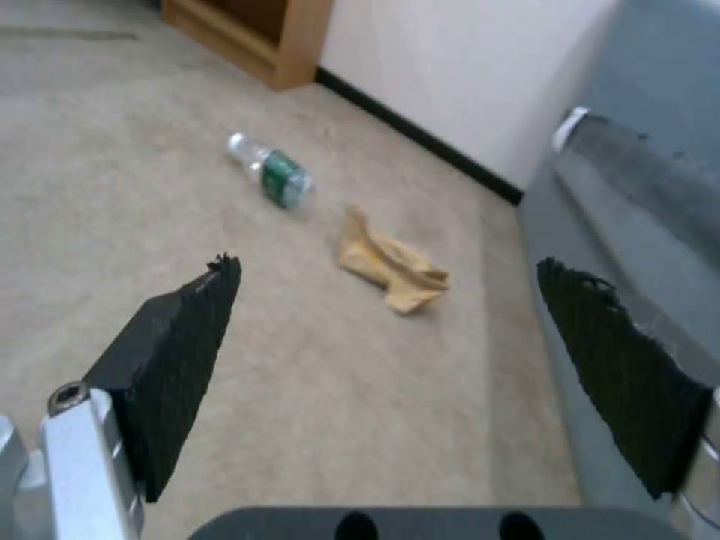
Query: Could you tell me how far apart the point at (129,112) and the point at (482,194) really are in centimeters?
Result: Approx. 101.5 cm.
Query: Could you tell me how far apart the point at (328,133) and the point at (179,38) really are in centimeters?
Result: Approx. 48.5 cm.
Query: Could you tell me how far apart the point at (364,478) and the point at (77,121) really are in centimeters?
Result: Approx. 59.2 cm.
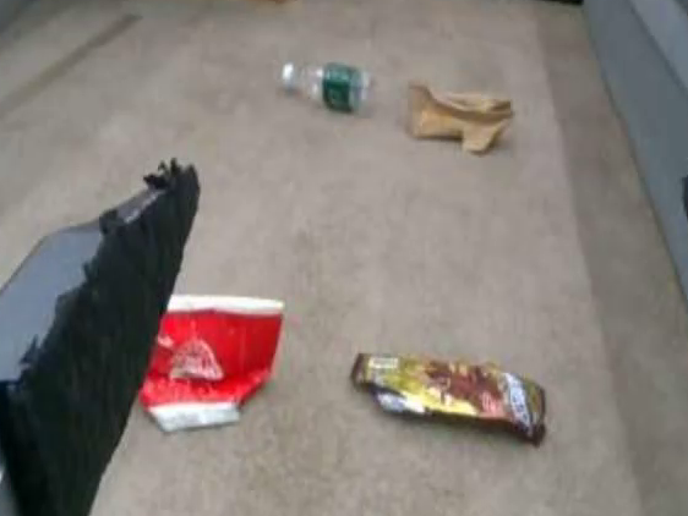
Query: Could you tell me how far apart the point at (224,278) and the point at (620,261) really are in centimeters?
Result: Approx. 53.5 cm.
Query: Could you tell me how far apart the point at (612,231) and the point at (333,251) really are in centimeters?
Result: Approx. 41.7 cm.
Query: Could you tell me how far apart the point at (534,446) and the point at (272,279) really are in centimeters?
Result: Approx. 34.7 cm.
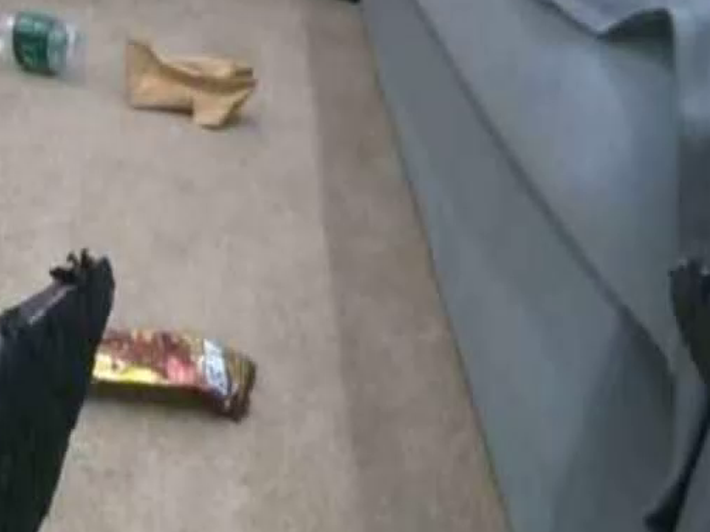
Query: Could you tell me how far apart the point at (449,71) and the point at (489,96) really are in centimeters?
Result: Approx. 18.9 cm.
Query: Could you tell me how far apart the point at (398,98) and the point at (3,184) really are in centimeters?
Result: Approx. 58.2 cm.
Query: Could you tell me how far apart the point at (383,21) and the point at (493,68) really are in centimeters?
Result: Approx. 71.1 cm.
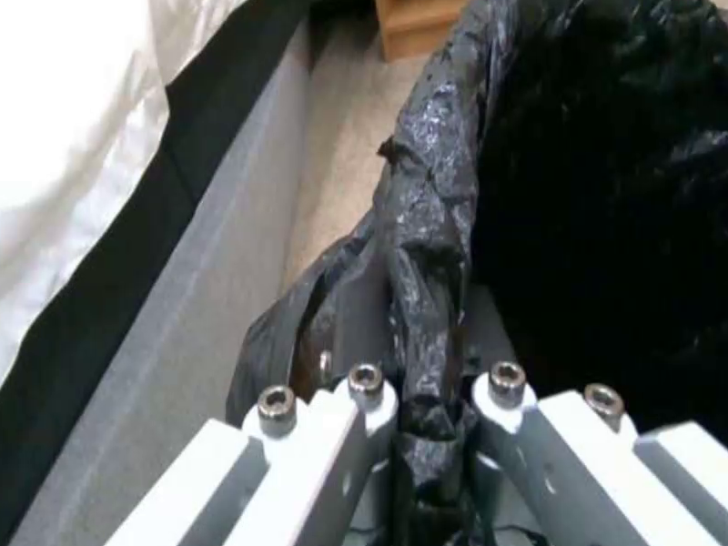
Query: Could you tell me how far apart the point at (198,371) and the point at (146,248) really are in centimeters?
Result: Approx. 11.8 cm.
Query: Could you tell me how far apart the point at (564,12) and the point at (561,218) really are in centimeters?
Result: Approx. 7.2 cm.
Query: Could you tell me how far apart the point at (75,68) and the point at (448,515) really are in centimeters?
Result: Approx. 36.1 cm.
